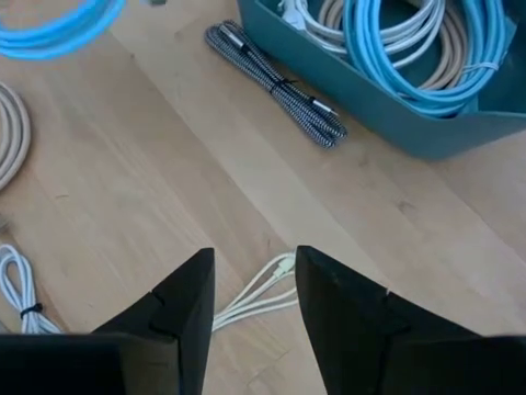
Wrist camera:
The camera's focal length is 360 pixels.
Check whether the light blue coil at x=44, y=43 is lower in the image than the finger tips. no
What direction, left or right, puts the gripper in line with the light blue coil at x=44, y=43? left
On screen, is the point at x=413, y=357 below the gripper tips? yes
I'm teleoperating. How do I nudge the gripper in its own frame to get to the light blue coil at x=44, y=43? 137 millimetres to the left, 72 millimetres up, 180 millimetres forward
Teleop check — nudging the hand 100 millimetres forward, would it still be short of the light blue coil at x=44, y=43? yes
